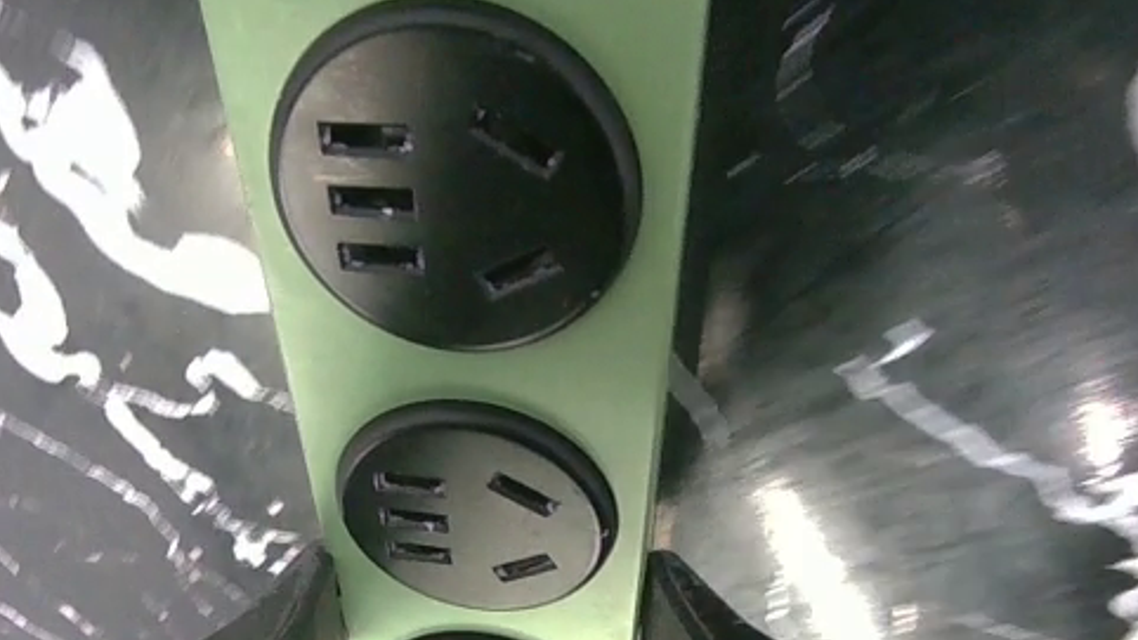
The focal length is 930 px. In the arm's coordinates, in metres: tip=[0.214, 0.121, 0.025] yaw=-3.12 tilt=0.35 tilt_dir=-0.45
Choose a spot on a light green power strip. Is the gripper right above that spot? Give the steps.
Light green power strip: at (466, 227)
Going straight down, the gripper lands at: (498, 569)
Error right in the image: about 0.002 m
Error up in the image: about 0.069 m
Image right, in the arm's axes = (cos(yaw), sin(yaw)) = (cos(-3.12), sin(-3.12)) = (-1.000, -0.022)
Image up, in the arm's axes = (-sin(yaw), cos(yaw)) = (0.022, -1.000)
Move = error right * image right + error up * image up = 0.002 * (-1.000, -0.022) + 0.069 * (0.022, -1.000) = (0.000, -0.069) m
New position = tip + move = (0.214, 0.121) + (0.000, -0.069) = (0.214, 0.052) m
Distance to move = sqrt(0.000^2 + (-0.069)^2) = 0.069 m
Lined up (within 0.02 m)? 0.069 >= 0.02, so no
